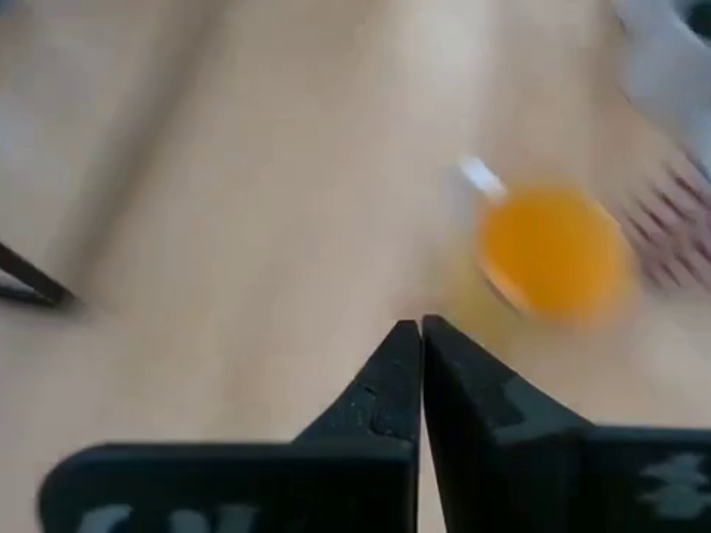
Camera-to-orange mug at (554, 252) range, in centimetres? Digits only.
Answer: 25.3
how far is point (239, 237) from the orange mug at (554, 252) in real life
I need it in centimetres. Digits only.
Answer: 20.5
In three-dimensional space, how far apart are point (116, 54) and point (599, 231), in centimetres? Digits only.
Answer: 33.5
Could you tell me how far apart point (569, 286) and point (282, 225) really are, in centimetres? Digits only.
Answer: 19.5
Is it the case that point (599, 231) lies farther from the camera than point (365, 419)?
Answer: Yes
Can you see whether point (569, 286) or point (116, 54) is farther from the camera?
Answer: point (116, 54)
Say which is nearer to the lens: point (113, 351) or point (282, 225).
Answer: point (113, 351)
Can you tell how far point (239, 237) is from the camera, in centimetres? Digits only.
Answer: 33.9
